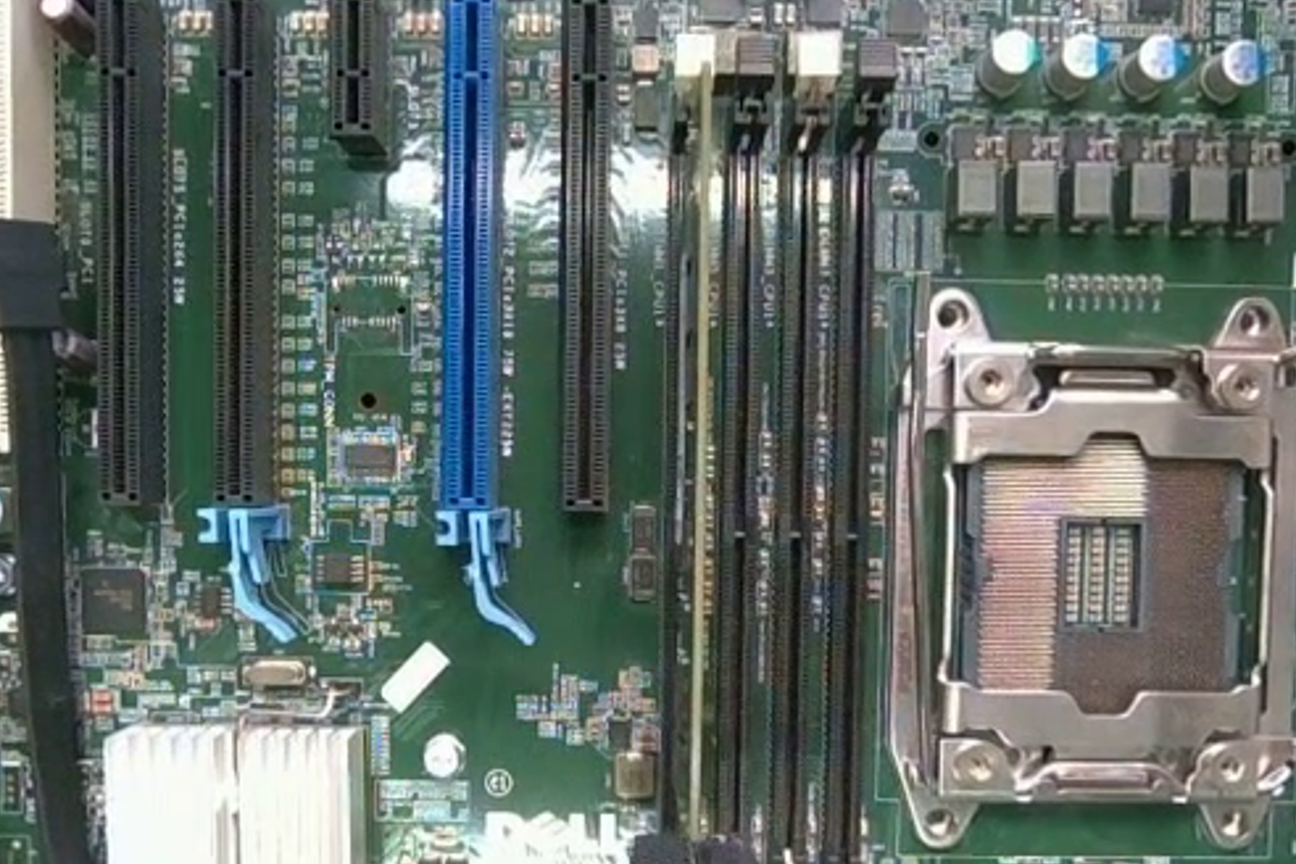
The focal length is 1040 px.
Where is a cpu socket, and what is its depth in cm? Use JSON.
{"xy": [1094, 517], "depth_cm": 19.0}
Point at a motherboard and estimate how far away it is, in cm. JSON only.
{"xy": [673, 367], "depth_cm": 19.0}
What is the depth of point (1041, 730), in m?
0.19
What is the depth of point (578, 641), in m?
0.19
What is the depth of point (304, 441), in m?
0.19
